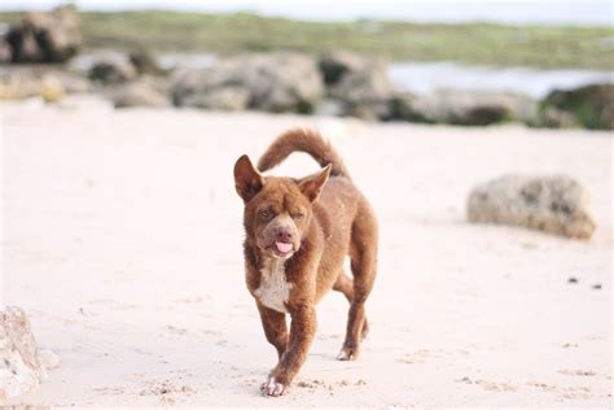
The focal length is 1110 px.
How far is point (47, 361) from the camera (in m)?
6.33
